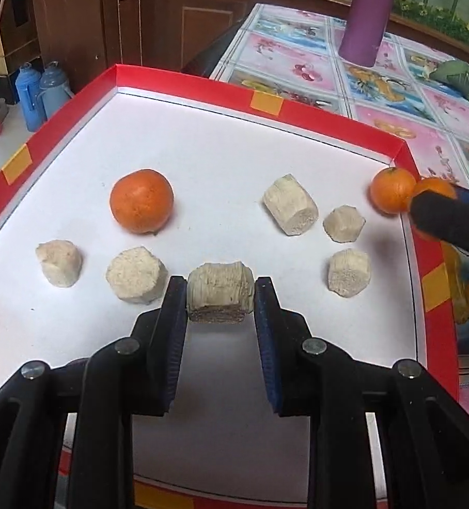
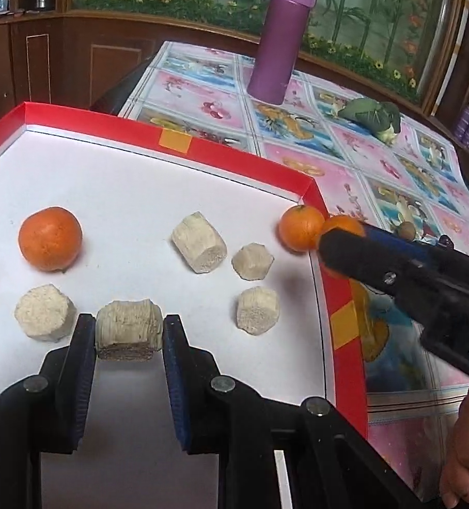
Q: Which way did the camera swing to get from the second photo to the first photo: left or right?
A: Left
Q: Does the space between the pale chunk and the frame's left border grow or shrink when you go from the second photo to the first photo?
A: Grow
